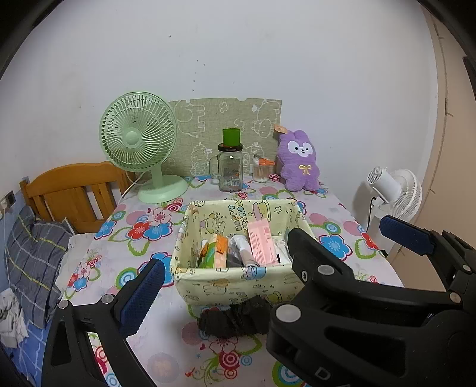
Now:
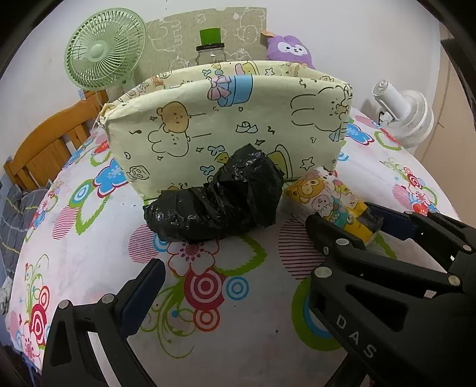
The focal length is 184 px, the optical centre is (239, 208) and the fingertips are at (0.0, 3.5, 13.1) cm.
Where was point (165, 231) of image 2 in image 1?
[207, 328]
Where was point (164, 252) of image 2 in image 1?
[206, 340]
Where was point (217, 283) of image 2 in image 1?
[236, 357]
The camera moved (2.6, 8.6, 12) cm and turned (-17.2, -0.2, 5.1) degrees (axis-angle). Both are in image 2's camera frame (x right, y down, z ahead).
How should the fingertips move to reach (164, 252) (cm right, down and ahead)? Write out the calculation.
Match in image 1: (206, 340)
Lens distortion: large, but it mostly cancels out here
Corrected for the turn = (206, 340) rotated by (17.2, 0.2, -5.1) degrees = (219, 271)
Shift in x = 219 - 164 = 55 px
Pixels from centre = 219 - 239 = -20 px
Depth = (focal length * move right - pixels from centre * move ahead) / shift = (184 * 2.6 - (-20) * 12) / 55 = (478.4 - (-240)) / 55 = 718.4 / 55 = 13.1 cm
Right of the camera: about -5.9 cm
Down from the camera: about 3.4 cm
From the fingertips = (right, down, depth) - fingertips = (-5.9, 3.4, 13.1) - (0.0, 3.5, 13.1) = (-5.9, -0.1, 0.0) cm
Between the fingers? no
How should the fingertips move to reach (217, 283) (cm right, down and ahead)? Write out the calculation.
Match in image 1: (236, 357)
Lens distortion: too large to triangulate
Depth by eye: about 11.5 cm
Right of the camera: about -1.5 cm
Down from the camera: about 5.0 cm
From the fingertips = (right, down, depth) - fingertips = (-1.5, 5.0, 11.5) - (0.0, 3.5, 13.1) = (-1.5, 1.5, -1.6) cm
Between the fingers? maybe
